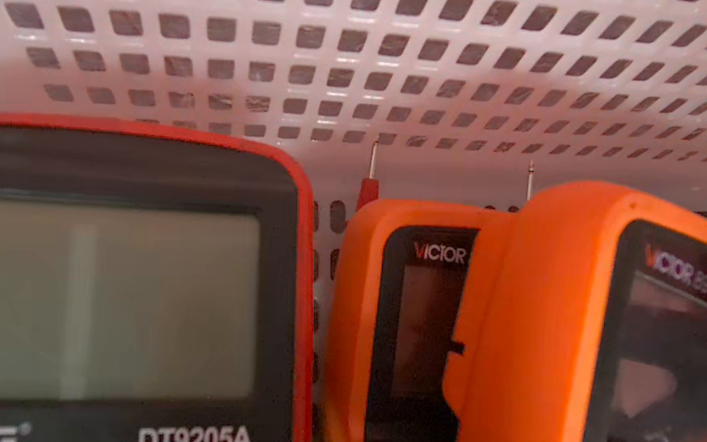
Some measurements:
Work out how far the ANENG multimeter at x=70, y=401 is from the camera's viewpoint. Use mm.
96
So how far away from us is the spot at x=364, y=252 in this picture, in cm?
13.5
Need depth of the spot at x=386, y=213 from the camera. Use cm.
13.9
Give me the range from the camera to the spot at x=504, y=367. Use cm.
10.3
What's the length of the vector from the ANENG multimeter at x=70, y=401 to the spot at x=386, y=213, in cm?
8.1
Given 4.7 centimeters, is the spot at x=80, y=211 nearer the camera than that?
no
